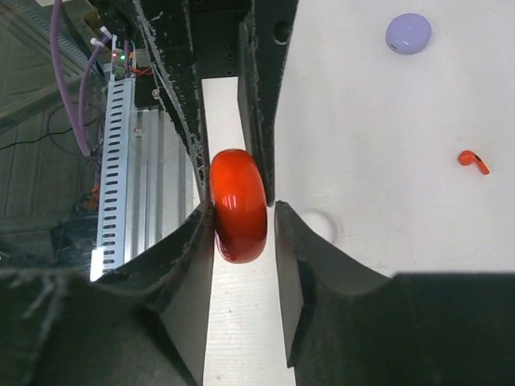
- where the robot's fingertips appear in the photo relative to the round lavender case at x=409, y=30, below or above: below
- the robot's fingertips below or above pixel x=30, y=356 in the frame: above
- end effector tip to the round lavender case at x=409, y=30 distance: 37 centimetres
